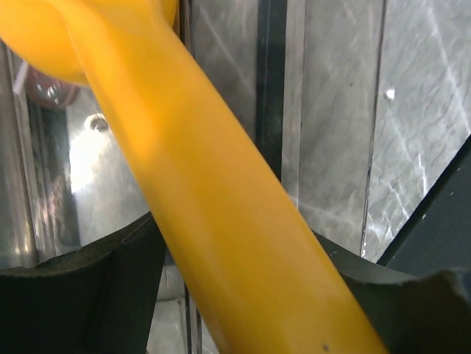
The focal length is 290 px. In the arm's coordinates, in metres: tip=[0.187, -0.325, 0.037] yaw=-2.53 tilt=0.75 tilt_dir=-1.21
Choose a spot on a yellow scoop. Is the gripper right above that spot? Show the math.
Yellow scoop: pixel (236, 265)
Where the gripper would land: (215, 201)
Gap right in the image ≈ -0.010 m, after correcting for the viewing angle (in raw pixels, the point is right of the landing spot)
Gap up in the image ≈ 0.007 m, after correcting for the viewing angle (in raw pixels, the point is below the landing spot)
Image right, in the arm's axes = (cos(yaw), sin(yaw)) = (cos(-2.53), sin(-2.53)) = (-0.819, -0.574)
Image up, in the arm's axes = (-sin(yaw), cos(yaw)) = (0.574, -0.819)
Move = gap right × image right + gap up × image up = -0.010 × (-0.819, -0.574) + 0.007 × (0.574, -0.819) = (0.012, 0.000) m
New position = tip + move = (0.187, -0.325) + (0.012, 0.000) = (0.199, -0.325) m
Distance to move = √(0.012² + 0.000²) = 0.012 m
Lined up (within 0.02 m)? 0.012 < 0.02, so yes
